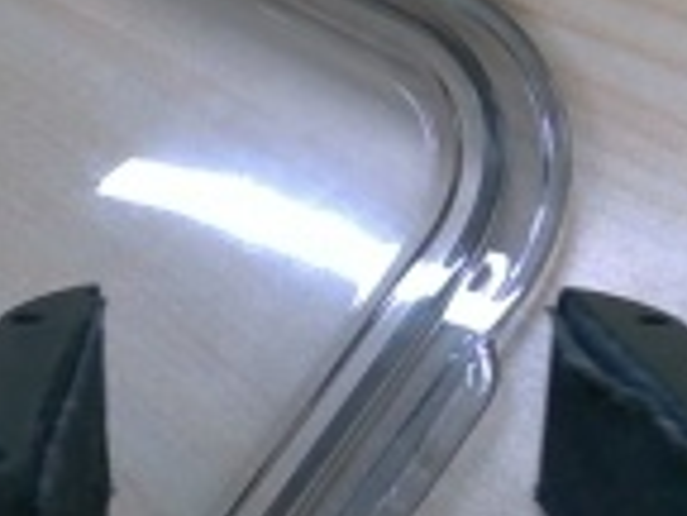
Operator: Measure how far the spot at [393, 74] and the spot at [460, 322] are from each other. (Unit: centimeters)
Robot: 3.4
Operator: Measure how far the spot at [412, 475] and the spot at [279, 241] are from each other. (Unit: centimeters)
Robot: 3.4
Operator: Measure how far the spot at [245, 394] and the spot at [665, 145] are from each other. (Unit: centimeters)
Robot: 5.6
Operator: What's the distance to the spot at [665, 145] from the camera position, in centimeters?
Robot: 12.0
